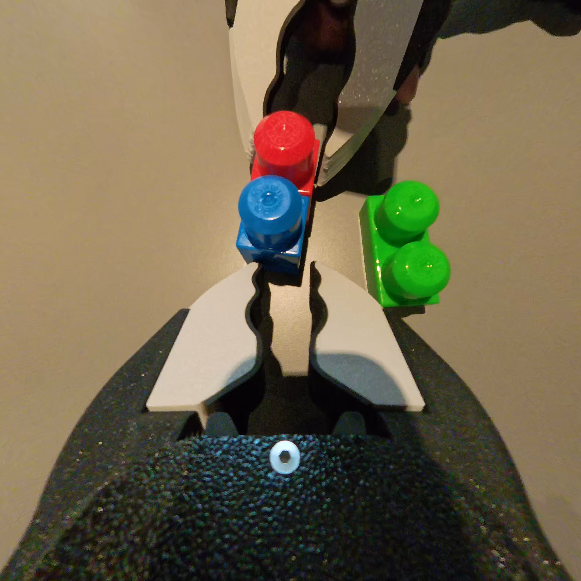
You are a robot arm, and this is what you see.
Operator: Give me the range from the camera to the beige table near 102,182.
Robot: 6.5 inches
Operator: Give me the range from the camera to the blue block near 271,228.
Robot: 4.0 inches
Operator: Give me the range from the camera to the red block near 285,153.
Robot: 4.2 inches
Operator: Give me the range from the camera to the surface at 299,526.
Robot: 1.7 inches
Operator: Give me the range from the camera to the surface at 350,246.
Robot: 6.2 inches
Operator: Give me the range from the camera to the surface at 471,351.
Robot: 5.8 inches
